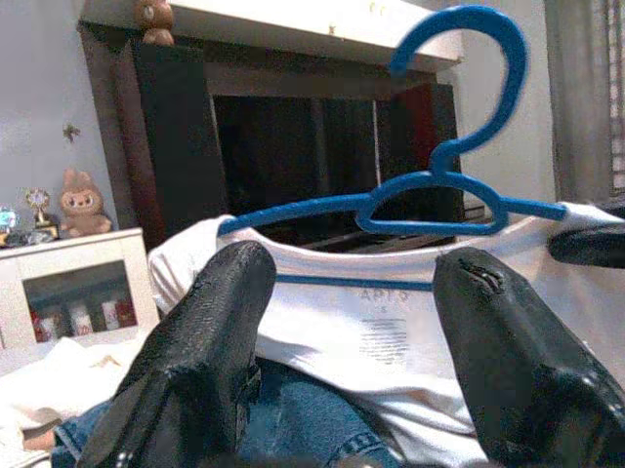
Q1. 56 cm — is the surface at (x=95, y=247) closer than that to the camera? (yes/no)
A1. No.

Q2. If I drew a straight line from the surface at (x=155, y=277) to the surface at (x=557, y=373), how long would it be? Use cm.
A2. Approximately 24.2 cm.

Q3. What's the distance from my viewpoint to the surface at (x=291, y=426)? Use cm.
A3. Somewhere near 22.3 cm.

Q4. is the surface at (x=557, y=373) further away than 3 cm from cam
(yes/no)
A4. Yes.

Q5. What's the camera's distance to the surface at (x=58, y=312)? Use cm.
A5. I'd estimate 110.5 cm.

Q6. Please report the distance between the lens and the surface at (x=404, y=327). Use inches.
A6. Somewhere near 10.4 in.

